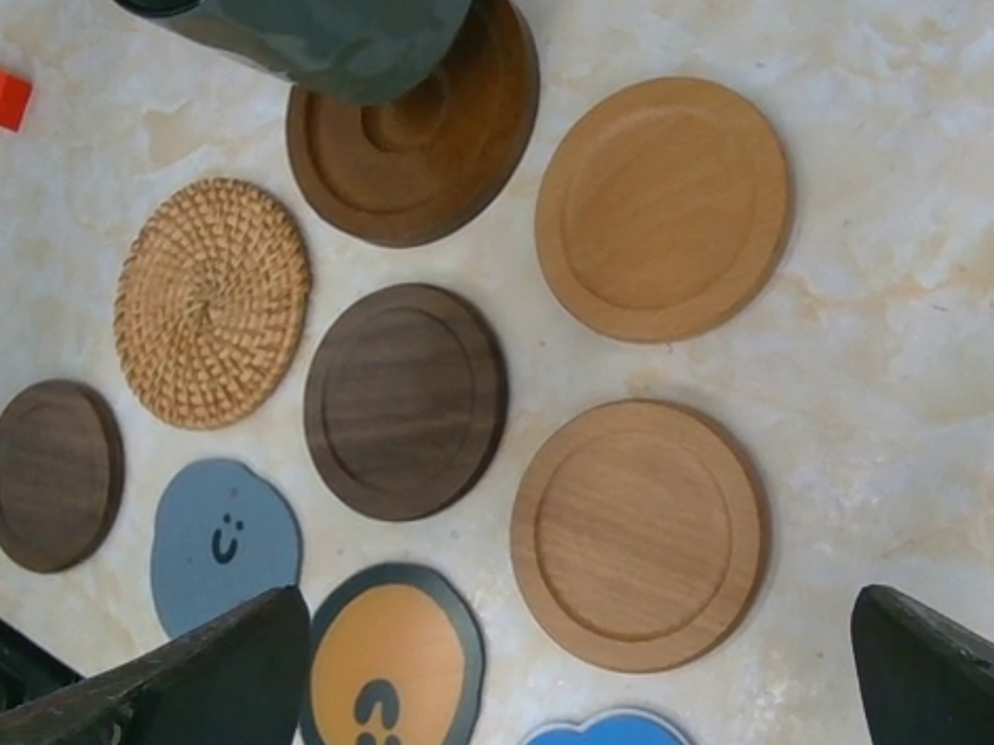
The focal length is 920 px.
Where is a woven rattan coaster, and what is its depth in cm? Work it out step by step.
Pixel: (212, 302)
Endpoints: (179, 427), (241, 179)
Span in the image = √((241 - 179)² + (427 - 179)²) = 256 px
True span ≈ 10.8 cm
Distance from the camera = focal length · true span / span in the image = 920 · 10.8 / 256 = 38.8 cm
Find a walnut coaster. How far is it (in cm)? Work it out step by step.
Pixel: (408, 404)
Endpoints: (405, 283), (405, 520)
Span in the image = 520 - 283 = 237 px
True span ≈ 8.9 cm
Distance from the camera = focal length · true span / span in the image = 920 · 8.9 / 237 = 34.5 cm
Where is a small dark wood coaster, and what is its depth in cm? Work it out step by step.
Pixel: (53, 473)
Endpoints: (52, 380), (52, 572)
Span in the image = 572 - 380 = 192 px
True span ≈ 8.9 cm
Distance from the camera = focal length · true span / span in the image = 920 · 8.9 / 192 = 42.6 cm
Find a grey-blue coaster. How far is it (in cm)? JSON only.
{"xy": [228, 545], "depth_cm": 37.7}
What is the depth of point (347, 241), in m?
0.364
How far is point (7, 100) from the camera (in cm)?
44.3
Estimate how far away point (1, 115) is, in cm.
44.3
